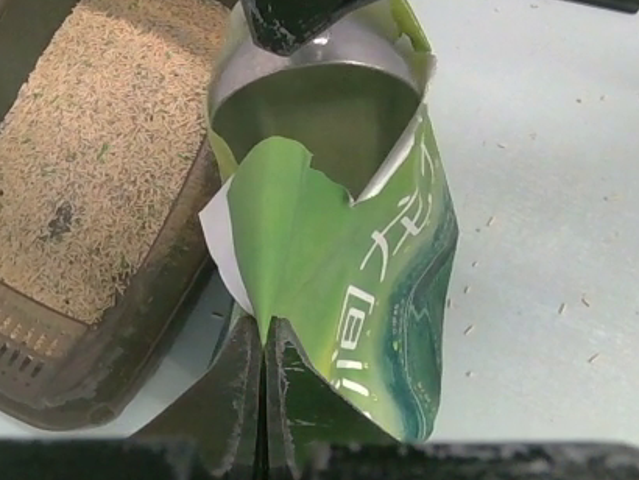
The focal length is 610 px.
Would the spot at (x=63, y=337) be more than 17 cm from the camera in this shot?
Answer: Yes.
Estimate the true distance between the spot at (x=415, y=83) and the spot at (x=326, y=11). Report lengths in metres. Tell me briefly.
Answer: The estimated distance from the spot at (x=326, y=11) to the spot at (x=415, y=83) is 0.062 m.
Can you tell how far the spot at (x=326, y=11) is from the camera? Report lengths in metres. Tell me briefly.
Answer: The distance between the lens and the spot at (x=326, y=11) is 0.160 m.
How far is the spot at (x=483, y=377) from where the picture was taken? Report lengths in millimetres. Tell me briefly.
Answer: From the viewpoint of this photo, the spot at (x=483, y=377) is 410 mm away.
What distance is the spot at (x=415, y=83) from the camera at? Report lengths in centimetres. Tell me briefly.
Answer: The distance between the lens and the spot at (x=415, y=83) is 21.4 cm.
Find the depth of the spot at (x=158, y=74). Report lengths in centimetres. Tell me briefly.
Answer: Along the camera's viewing axis, the spot at (x=158, y=74) is 49.1 cm out.
